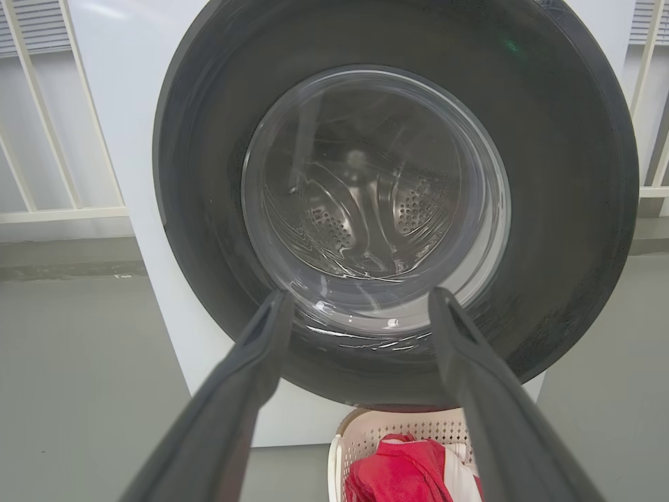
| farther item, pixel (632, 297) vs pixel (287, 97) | pixel (632, 297) |
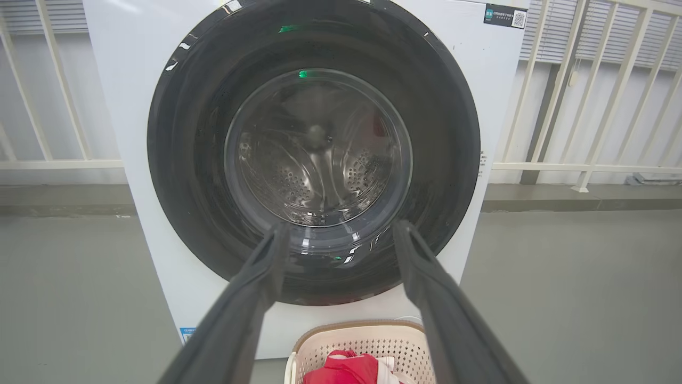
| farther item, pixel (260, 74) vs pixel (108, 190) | pixel (108, 190) |
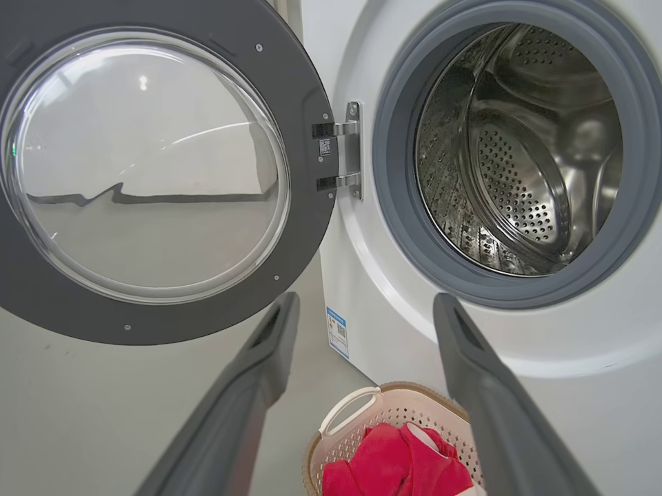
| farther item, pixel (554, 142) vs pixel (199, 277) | pixel (554, 142) |
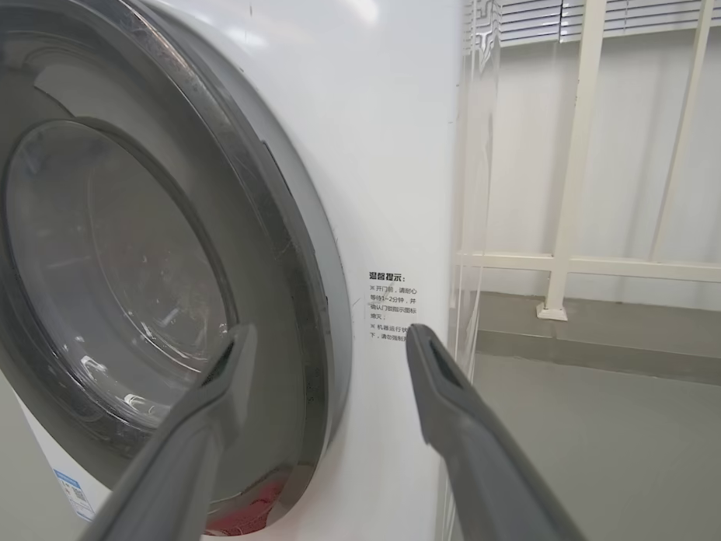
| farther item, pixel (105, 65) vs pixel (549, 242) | pixel (549, 242) |
